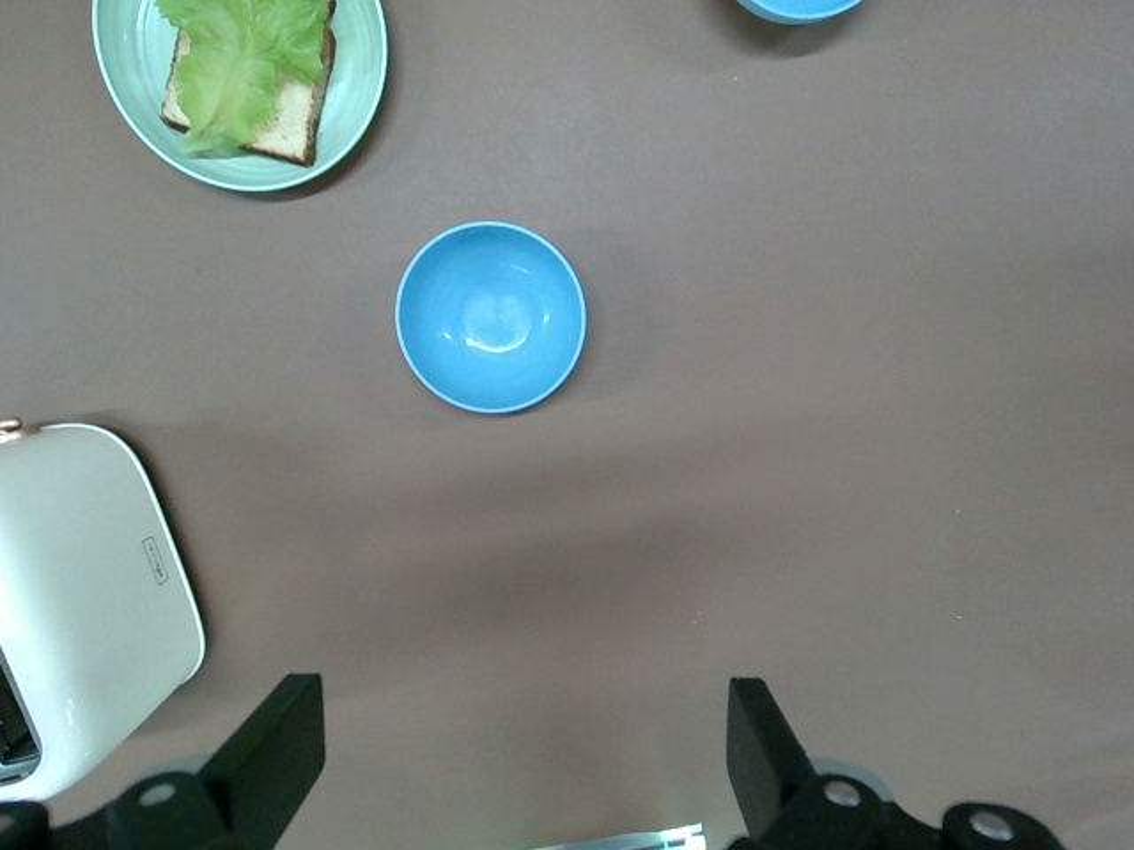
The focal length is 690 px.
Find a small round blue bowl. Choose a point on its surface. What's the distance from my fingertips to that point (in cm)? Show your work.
Where the fingertips would meet: pixel (529, 692), depth: about 16.4 cm
Small round blue bowl: pixel (489, 310), depth: about 52.3 cm
Ahead = object depth - fingertip depth = 52.3 - 16.4 = 35.9 cm
Right of the fingertips: about -5.3 cm
Down from the fingertips: about -15.5 cm
Total distance = sqrt(ahead^2 + right^2 + down^2) = sqrt(35.9^2 + (-5.3)^2 + (-15.5)^2) = 39.5 cm
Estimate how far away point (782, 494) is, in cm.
57.4
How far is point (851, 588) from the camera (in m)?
0.592
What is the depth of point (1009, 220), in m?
0.536
